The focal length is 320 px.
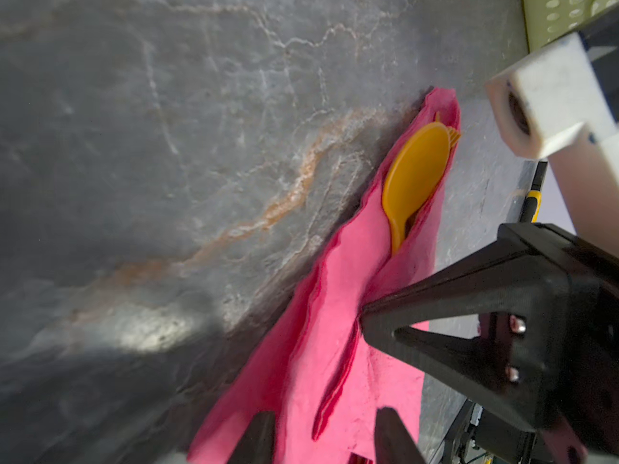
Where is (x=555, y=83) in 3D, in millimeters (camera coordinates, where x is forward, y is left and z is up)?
(101, -78, 44)

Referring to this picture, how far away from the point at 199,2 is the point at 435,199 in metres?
0.13

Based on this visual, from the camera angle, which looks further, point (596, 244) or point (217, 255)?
point (596, 244)

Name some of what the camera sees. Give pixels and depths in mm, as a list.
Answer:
- fork [455,135]: 160 mm
- spoon [415,172]: 149 mm

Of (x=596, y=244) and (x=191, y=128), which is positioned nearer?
(x=191, y=128)

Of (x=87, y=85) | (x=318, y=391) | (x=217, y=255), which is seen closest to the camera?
(x=87, y=85)

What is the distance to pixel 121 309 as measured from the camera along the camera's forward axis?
7.5 centimetres

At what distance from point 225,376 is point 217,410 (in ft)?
0.03

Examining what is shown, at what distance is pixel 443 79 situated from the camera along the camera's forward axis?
185 mm

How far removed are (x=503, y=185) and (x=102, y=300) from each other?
1.245 feet

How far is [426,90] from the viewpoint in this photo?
0.17m

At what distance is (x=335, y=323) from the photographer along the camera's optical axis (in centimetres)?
13.8

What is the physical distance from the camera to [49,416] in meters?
0.07

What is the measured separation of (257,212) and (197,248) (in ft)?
0.07

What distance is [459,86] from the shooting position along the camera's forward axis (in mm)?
203

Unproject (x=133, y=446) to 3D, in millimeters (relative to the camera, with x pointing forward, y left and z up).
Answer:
(82, 45, -52)

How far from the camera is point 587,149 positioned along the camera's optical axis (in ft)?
0.35

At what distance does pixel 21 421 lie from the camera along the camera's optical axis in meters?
0.06
